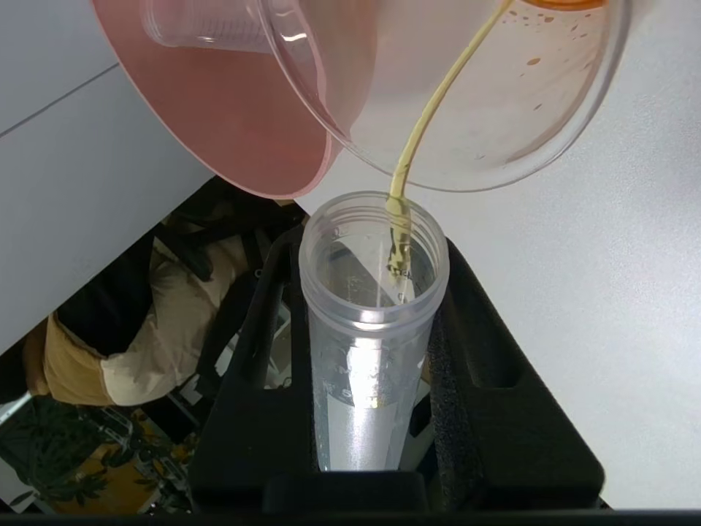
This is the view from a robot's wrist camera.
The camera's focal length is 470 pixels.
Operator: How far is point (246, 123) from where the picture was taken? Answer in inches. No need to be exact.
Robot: 10in.
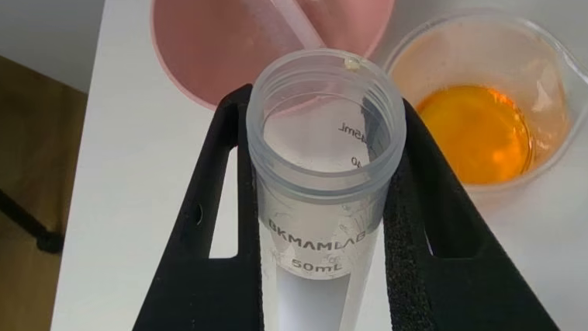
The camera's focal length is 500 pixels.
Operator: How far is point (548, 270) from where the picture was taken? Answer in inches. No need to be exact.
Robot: 12in.
